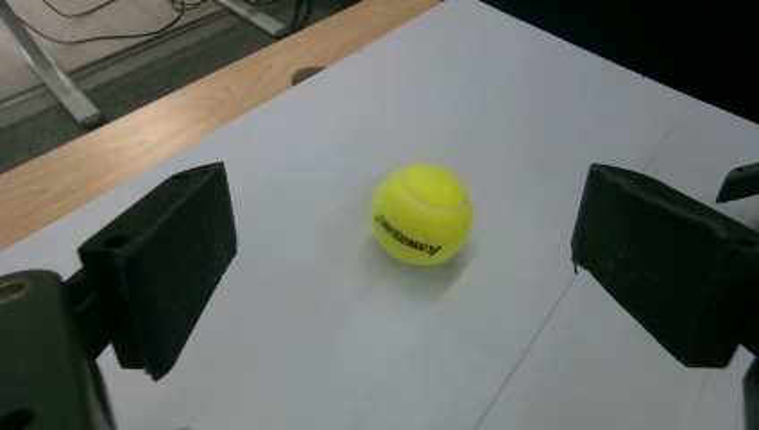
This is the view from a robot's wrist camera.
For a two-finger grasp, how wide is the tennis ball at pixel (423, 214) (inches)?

~2.4 in.

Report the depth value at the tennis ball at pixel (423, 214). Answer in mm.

~228 mm.

